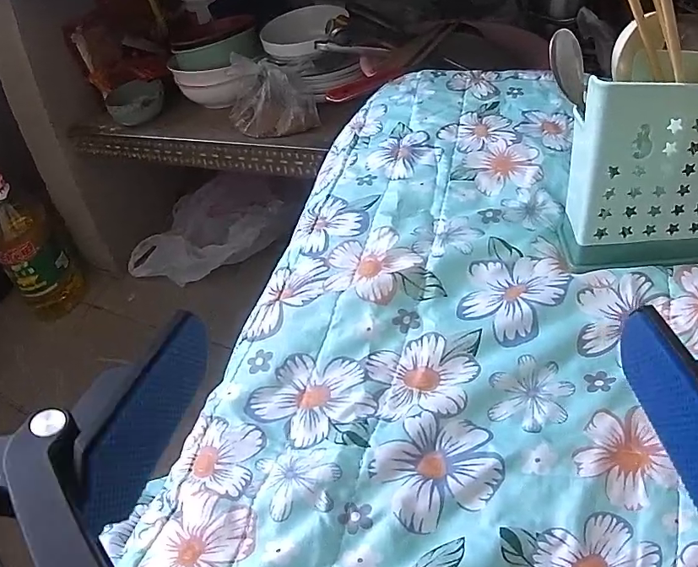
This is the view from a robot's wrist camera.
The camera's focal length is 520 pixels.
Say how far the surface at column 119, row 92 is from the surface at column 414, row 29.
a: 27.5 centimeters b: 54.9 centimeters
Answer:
b
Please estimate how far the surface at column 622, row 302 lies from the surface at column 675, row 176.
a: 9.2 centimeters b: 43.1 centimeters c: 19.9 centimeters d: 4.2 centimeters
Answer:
a
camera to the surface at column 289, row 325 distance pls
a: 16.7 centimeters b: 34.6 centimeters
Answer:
b
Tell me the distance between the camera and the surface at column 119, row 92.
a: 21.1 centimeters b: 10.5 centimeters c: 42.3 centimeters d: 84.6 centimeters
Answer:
d
